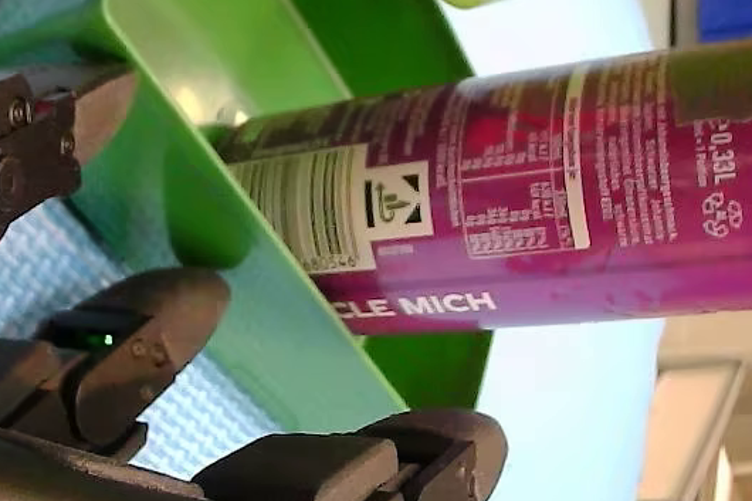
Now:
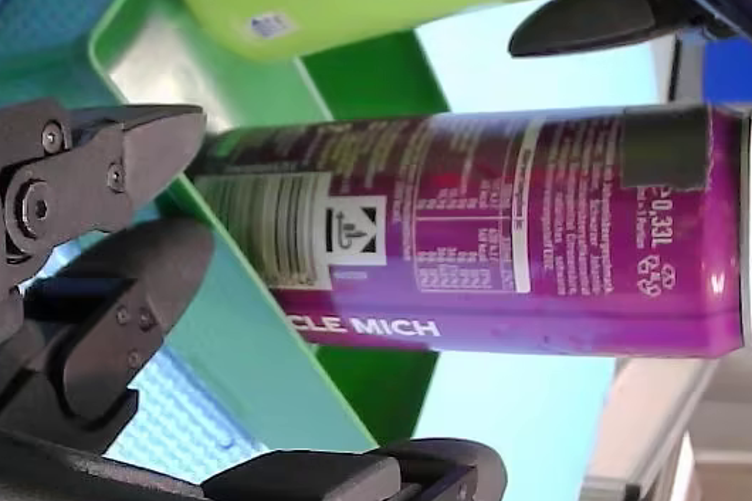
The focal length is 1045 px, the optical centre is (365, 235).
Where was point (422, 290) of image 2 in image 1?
[473, 257]
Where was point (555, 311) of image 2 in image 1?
[618, 266]
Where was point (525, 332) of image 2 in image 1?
[587, 294]
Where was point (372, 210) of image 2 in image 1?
[414, 177]
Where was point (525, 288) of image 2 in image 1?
[584, 243]
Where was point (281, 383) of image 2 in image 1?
[327, 381]
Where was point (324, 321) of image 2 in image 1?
[370, 305]
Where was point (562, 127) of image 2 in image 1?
[608, 70]
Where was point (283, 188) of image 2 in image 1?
[316, 165]
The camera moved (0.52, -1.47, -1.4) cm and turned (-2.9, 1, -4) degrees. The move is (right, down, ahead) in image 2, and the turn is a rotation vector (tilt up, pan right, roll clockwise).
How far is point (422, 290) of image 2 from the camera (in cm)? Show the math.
Same point in image 1: (473, 257)
Lens distortion: small
With the camera's turn undone = (473, 257) rotated by (2.9, -1, 4) degrees = (455, 211)
Shift in y = 211 − 290 = -79 px
Pixels from centre = 211 − 235 = -24 px
Depth = (focal length × move down − pixels from centre × move ahead) / shift = (1045 × (-1.47) − (-24) × (-1.4)) / (-79) = (-1536.15 − 33.6) / (-79) = -1569.75 / (-79) = 19.9 cm
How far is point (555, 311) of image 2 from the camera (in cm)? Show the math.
Same point in image 1: (618, 266)
Lens distortion: too large to triangulate
Depth ≈ 19.0 cm
